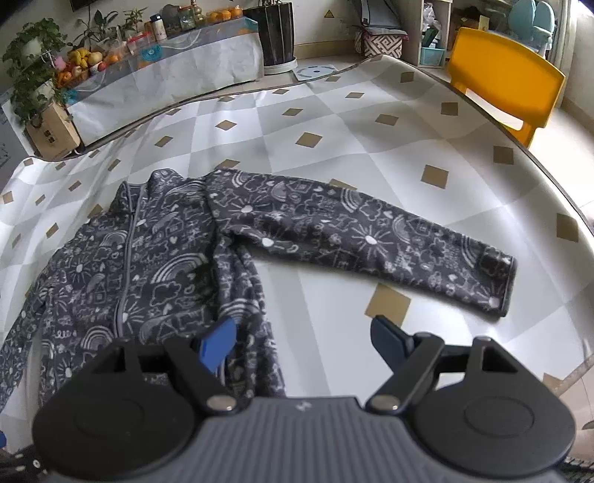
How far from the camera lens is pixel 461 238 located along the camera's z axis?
0.331 metres

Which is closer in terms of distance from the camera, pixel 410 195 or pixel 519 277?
pixel 519 277

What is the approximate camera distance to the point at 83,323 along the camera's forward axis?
29.4 centimetres

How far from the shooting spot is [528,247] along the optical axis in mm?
310

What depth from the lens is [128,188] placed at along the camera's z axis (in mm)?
405

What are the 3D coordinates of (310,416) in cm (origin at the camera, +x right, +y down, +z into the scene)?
(0.2, 3.4, 5.2)

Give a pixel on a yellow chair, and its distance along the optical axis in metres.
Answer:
(505, 81), 0.386 metres

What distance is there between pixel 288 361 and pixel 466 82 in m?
0.688

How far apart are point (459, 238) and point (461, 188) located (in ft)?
0.358

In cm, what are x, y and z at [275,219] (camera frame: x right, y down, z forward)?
(-3.5, -4.9, 35.4)

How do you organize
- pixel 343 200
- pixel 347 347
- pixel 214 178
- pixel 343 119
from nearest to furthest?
pixel 347 347
pixel 343 200
pixel 214 178
pixel 343 119

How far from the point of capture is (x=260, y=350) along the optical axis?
10.19 inches

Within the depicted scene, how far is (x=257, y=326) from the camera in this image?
270 mm

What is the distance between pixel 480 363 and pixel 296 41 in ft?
6.716

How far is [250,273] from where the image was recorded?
0.313m

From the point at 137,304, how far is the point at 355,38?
6.431 ft

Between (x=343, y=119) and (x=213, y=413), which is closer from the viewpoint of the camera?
(x=213, y=413)

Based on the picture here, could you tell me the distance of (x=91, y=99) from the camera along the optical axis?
3.500 feet
